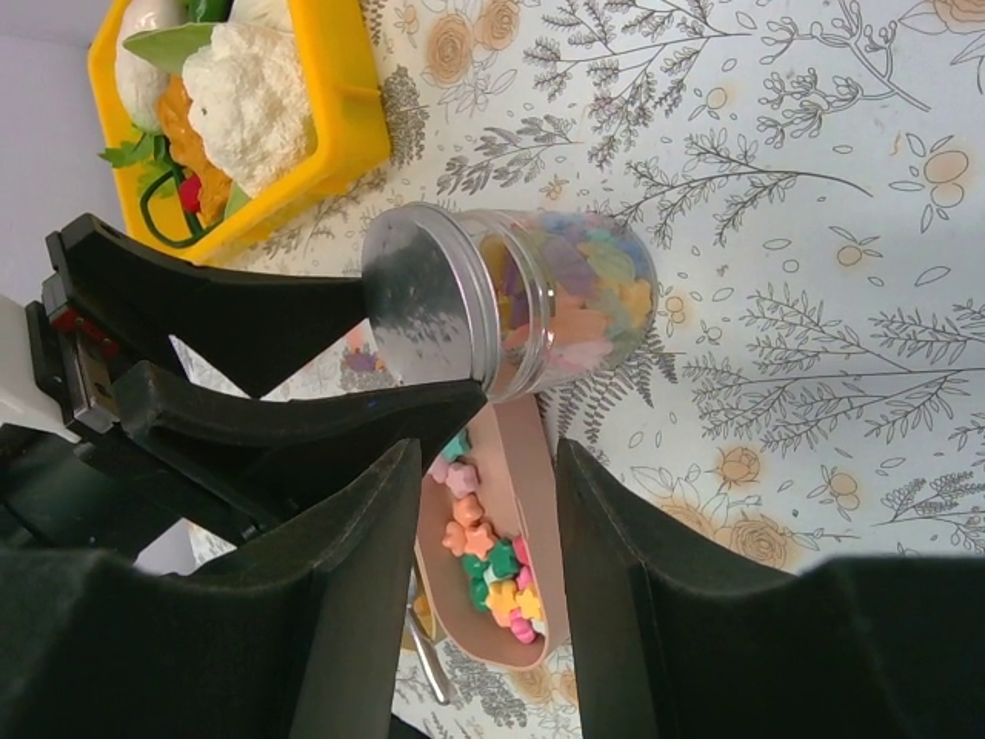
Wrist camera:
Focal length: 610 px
Is the gripper pointing at the lid tightly enough, meaning within 2 centimeters? Reply YES or NO.
NO
gripper has to go right for the pink tray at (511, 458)? Reply YES or NO.
YES
Is the jar located at the right of the gripper, in this picture? Reply YES or NO.
YES
